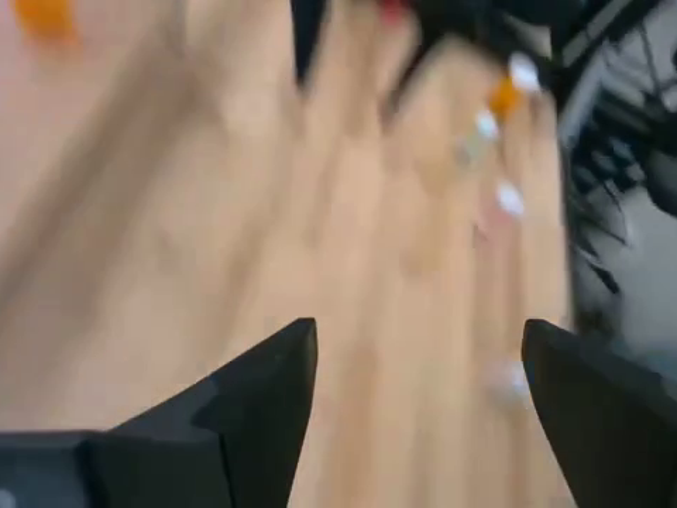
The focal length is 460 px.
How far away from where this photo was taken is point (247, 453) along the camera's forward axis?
6.7 centimetres

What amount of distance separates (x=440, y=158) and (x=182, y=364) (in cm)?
38.0

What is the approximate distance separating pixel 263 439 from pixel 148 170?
1.310 feet

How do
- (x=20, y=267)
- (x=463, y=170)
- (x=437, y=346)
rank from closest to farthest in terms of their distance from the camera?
1. (x=20, y=267)
2. (x=437, y=346)
3. (x=463, y=170)

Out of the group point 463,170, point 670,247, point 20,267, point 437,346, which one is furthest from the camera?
point 670,247

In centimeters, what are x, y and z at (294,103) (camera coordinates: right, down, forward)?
(-4.8, -16.8, 51.9)

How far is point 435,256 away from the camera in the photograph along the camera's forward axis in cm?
49.8

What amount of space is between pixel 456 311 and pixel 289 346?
41.2 cm

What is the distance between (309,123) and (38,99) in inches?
9.66

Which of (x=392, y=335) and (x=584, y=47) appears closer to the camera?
(x=392, y=335)

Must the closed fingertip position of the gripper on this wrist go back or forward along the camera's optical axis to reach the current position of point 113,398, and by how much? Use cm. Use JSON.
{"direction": "forward", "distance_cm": 23.4}

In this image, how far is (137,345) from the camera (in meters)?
0.362

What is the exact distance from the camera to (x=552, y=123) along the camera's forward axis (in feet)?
2.268

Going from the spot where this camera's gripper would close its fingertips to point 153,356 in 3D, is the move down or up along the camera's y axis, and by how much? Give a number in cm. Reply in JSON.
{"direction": "down", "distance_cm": 5.8}

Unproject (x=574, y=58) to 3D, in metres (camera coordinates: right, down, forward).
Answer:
(0.378, -0.313, 0.699)

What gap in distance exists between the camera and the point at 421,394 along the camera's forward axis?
422 mm

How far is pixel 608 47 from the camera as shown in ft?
2.164

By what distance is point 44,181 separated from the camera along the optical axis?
1.130ft

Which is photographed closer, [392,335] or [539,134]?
[392,335]

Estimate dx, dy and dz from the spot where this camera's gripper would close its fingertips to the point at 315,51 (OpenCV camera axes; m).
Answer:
(-0.032, -0.131, 0.145)

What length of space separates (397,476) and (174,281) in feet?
0.818

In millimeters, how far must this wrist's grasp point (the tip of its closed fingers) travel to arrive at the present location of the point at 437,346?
360

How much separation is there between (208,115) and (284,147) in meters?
0.080

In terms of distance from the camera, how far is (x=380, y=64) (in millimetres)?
600

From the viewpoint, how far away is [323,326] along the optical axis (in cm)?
41.9

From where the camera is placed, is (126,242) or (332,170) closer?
(126,242)

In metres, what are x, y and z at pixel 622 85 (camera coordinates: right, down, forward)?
(0.514, -0.306, 0.781)
